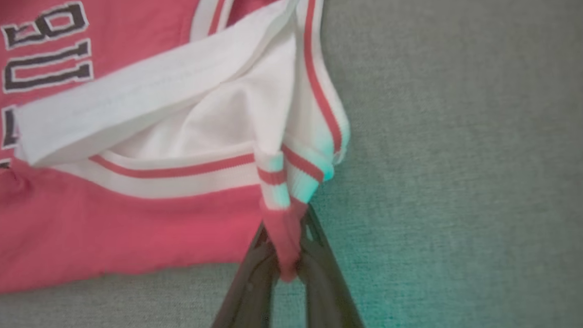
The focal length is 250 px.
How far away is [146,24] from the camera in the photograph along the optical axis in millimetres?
141

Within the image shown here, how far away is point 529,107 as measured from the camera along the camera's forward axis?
125 millimetres

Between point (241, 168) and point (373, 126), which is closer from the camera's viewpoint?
point (241, 168)

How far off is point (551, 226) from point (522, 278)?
2.8cm

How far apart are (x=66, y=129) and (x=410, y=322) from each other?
169 millimetres

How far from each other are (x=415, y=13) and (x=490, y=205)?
10.6 cm

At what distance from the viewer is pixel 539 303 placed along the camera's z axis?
10.4 cm

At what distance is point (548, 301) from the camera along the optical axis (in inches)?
4.07

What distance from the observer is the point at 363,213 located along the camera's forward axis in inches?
4.61

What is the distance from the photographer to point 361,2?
14.6 cm

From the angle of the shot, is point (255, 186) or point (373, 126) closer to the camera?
point (255, 186)

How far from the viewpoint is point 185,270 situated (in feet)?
0.383

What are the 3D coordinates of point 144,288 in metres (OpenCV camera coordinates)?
(-0.072, 0.061, 0.116)

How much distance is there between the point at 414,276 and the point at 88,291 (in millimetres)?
159

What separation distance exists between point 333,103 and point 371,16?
0.215ft

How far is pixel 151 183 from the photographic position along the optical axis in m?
0.105

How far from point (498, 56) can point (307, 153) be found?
116mm

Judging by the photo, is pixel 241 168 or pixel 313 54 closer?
pixel 241 168

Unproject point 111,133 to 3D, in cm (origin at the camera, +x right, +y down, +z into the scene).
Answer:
(-7.5, -1.3, 10.5)

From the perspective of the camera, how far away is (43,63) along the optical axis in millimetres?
142

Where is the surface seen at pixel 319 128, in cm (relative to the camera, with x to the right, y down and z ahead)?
(1.1, -1.5, 10.8)
